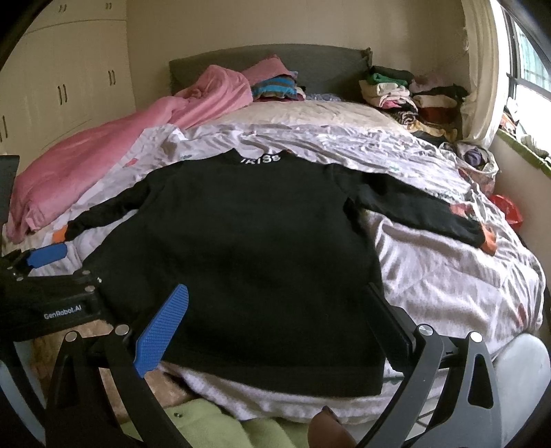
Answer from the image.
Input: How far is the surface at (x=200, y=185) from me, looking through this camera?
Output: 0.392m.
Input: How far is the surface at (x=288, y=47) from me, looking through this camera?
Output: 1.555m.
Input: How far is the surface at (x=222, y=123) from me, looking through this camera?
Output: 0.995m.
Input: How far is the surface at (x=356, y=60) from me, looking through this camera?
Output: 1.511m.
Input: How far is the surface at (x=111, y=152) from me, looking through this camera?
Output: 0.565m.
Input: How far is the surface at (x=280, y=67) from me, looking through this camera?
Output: 1.496m.
